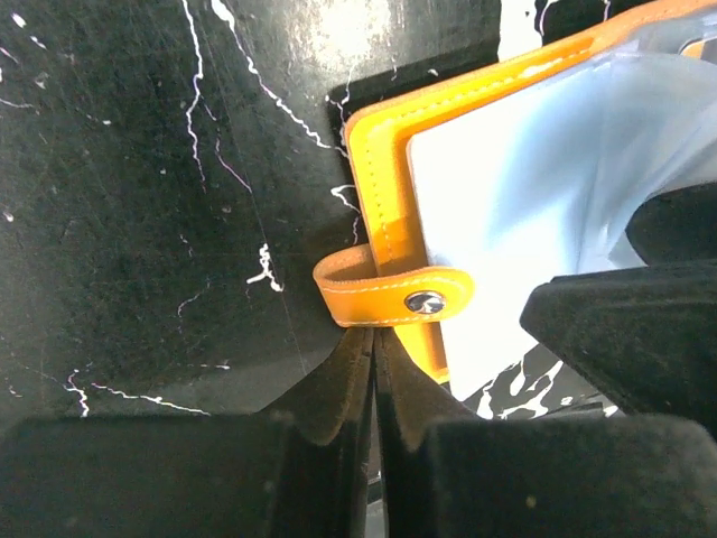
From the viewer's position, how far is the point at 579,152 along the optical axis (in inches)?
4.64

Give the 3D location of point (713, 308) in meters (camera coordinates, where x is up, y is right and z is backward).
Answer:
(-0.006, 0.057, -0.075)

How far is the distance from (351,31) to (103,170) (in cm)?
5.6

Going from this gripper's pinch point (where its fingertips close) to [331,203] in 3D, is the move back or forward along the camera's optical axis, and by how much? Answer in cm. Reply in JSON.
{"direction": "back", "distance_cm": 3.2}

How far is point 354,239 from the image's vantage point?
12.7 centimetres

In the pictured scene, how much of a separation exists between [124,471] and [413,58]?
9.4 centimetres

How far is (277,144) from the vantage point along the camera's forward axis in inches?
4.11

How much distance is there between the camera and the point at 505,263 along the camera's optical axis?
130 mm

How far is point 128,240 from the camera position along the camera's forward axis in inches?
4.25

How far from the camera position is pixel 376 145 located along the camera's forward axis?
3.88 inches

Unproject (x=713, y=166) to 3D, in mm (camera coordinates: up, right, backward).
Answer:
(24, 82, -108)

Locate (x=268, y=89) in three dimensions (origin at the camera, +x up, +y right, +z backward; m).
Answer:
(0.036, -0.018, -0.097)

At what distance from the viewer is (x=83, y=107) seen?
0.09m

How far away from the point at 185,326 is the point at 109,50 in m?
0.07

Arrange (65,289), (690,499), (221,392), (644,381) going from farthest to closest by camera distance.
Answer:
(221,392) → (65,289) → (644,381) → (690,499)

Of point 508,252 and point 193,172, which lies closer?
point 193,172

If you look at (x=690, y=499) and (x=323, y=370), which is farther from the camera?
(x=323, y=370)

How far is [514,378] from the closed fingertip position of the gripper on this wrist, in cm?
8.1

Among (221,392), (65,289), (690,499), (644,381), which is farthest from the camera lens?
(221,392)

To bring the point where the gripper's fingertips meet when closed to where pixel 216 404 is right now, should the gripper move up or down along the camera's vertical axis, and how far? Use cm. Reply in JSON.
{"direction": "down", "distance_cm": 2.3}

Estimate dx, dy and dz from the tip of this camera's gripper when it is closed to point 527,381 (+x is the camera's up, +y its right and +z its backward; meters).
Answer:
(-0.028, 0.067, -0.052)

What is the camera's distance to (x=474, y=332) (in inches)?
5.54

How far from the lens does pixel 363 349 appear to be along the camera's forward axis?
0.389 ft

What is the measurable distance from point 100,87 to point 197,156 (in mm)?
21

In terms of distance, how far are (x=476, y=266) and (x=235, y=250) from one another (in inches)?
2.39
